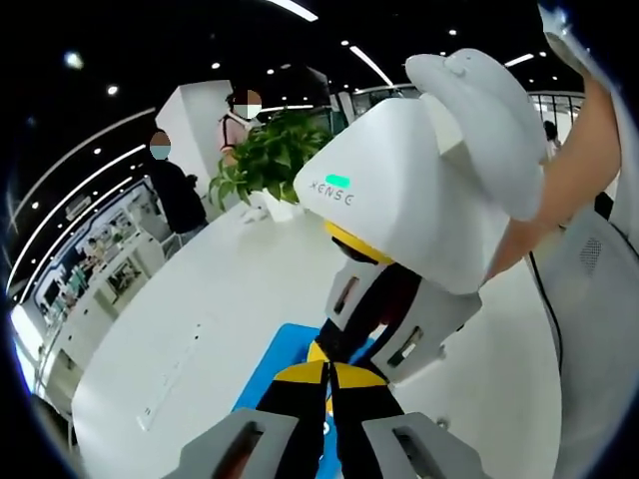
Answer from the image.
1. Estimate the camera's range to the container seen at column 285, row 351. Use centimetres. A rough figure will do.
25 centimetres
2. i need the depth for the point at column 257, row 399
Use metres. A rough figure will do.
0.19 metres
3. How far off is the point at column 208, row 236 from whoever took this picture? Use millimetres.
803 millimetres
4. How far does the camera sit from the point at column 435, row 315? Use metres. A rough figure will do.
0.09 metres
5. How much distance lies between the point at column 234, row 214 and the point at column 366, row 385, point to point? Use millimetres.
1016 millimetres
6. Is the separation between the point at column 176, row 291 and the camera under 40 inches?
yes
